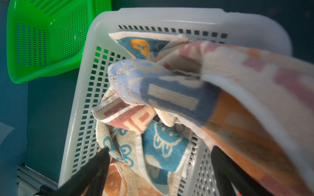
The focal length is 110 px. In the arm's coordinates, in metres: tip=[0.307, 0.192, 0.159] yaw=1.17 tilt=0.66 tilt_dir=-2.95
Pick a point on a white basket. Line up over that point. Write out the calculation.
White basket: at (169, 16)
Where the gripper would land: (179, 128)
Offset right in the image ≈ 0.003 m
Offset up in the image ≈ 0.142 m
Image right, in the arm's axes = (cos(yaw), sin(yaw)) = (cos(1.17), sin(1.17)) = (0.390, 0.921)
Image up, in the arm's axes = (-sin(yaw), cos(yaw)) = (-0.921, 0.390)
Move = offset right × image right + offset up × image up = 0.003 × (0.390, 0.921) + 0.142 × (-0.921, 0.390) = (-0.130, 0.058) m
Goal = tip + move = (0.307, 0.192) + (-0.130, 0.058) = (0.177, 0.250) m
Length of the move = √((-0.130)² + 0.058²) = 0.142 m
Lined up already (within 0.02 m)? 0.142 ≥ 0.02, so no
